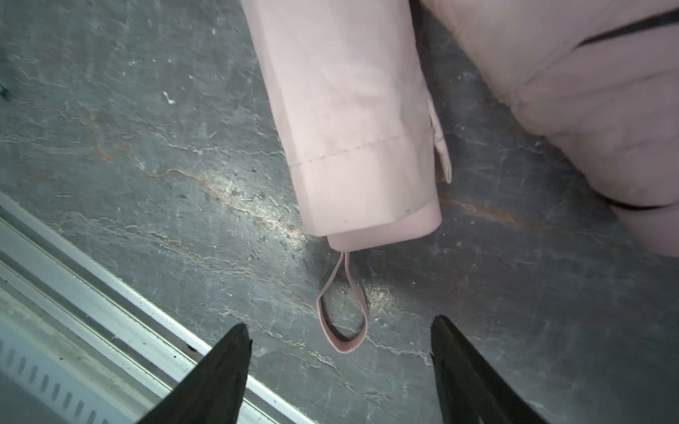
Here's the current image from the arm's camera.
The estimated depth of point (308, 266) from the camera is 142 millimeters.
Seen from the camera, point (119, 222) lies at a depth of 153 millimeters.
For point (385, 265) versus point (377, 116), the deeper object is point (385, 265).
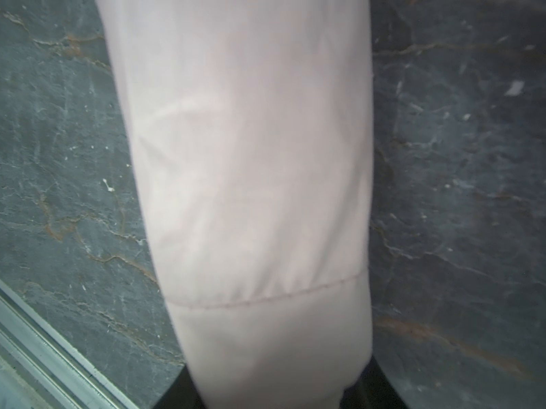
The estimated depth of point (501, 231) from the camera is 80 millimeters.
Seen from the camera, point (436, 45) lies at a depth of 75 millimeters.
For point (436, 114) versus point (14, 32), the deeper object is point (14, 32).
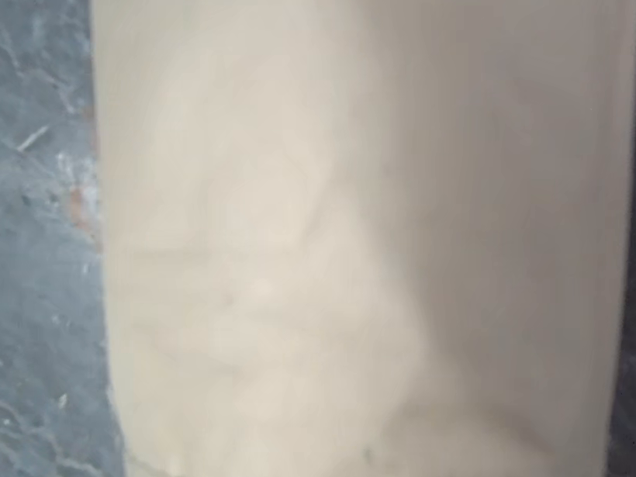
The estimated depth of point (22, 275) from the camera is 105 millimeters.
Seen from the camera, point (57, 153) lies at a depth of 105 millimeters.
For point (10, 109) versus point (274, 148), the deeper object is point (10, 109).
